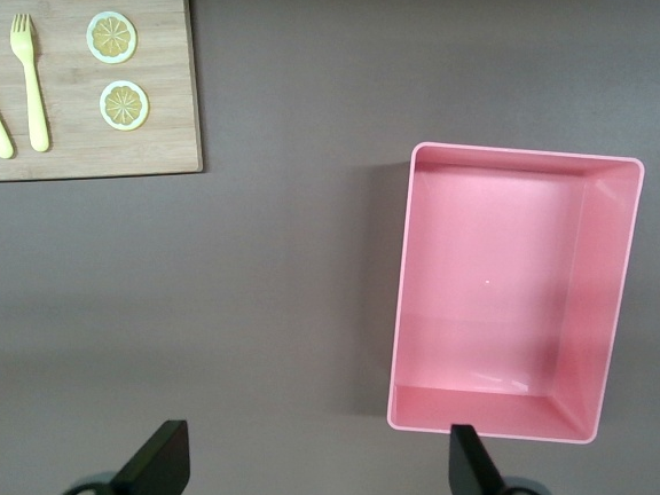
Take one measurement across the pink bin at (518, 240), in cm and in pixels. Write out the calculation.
Physical size ≈ 25.1 cm
Opposite edges: (400, 283), (618, 303)
Size in pixels = √((618 - 400)² + (303 - 283)²) = 219 px
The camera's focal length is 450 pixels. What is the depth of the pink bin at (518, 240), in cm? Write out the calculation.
Distance = focal length · physical size / size in pixels = 450 · 25.1 / 219 = 51.6 cm
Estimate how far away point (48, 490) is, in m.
0.651
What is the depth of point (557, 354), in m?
0.595
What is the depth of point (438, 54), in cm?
53.7
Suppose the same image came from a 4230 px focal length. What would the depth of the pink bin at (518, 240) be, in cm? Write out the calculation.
Distance = focal length · physical size / size in pixels = 4230 · 25.1 / 219 = 484.8 cm
